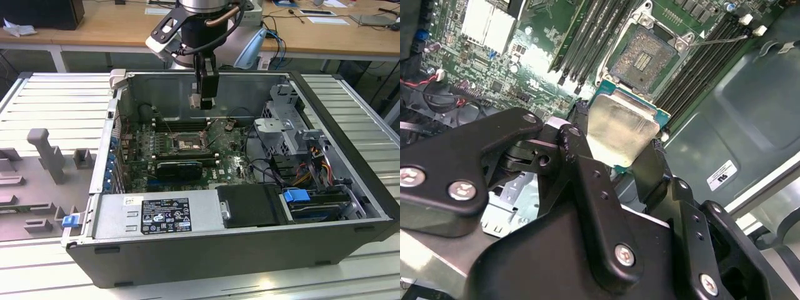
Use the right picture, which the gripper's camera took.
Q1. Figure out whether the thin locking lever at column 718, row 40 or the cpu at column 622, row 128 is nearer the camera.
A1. cpu

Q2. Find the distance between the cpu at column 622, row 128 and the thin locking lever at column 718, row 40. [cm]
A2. 18.4

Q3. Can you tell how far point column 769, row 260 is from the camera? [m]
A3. 0.301

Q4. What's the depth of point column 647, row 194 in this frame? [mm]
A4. 130

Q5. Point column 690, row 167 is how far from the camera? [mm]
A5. 269

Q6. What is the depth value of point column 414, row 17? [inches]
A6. 8.9

